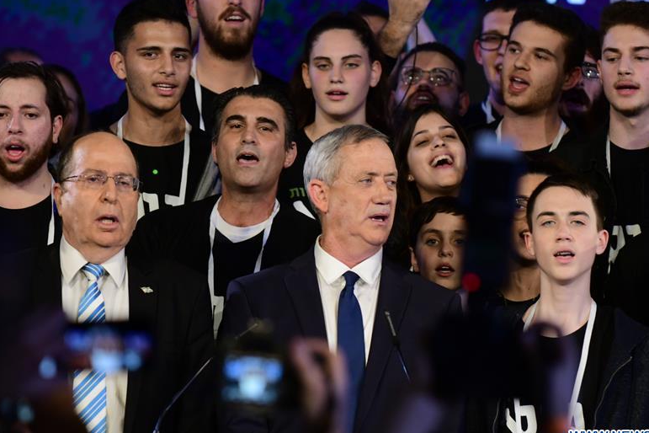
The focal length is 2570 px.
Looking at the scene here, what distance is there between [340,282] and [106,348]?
3.95 metres

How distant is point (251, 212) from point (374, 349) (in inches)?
69.5

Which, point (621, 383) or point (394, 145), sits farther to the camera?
point (394, 145)

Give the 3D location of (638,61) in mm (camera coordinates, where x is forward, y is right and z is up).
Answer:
(9991, 1220, 604)

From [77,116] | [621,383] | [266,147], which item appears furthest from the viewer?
[77,116]

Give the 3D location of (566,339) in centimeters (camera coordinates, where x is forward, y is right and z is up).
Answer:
(786, 74, -37)

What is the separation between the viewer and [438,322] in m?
3.58

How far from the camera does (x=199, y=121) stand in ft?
36.2

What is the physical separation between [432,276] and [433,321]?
1473 millimetres

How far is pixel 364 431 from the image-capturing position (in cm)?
730

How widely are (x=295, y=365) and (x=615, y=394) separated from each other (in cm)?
407

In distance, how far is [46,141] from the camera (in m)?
9.43

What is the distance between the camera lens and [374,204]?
317 inches

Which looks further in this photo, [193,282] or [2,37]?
[2,37]

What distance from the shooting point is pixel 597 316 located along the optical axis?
810 cm

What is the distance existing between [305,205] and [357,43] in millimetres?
879

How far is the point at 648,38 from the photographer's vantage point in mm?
10068

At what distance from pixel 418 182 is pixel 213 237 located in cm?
105

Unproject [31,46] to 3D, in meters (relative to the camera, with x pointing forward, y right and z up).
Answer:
(13.31, -1.52, 0.88)

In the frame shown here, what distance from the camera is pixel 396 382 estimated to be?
735 centimetres

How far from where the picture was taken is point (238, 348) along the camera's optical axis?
414 centimetres

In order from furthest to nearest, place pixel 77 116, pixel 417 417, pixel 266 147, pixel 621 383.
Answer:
pixel 77 116 → pixel 266 147 → pixel 621 383 → pixel 417 417
